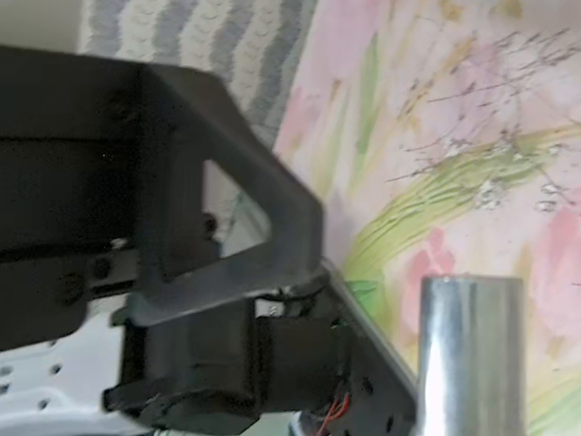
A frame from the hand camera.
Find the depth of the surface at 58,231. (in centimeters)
approx. 18.1 cm

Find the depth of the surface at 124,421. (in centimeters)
approx. 40.7 cm

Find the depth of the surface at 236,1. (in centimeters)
approx. 65.3 cm

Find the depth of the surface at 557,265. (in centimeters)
approx. 29.9 cm

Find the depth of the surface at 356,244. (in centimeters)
approx. 49.1 cm

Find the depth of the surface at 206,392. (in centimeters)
approx. 41.3 cm

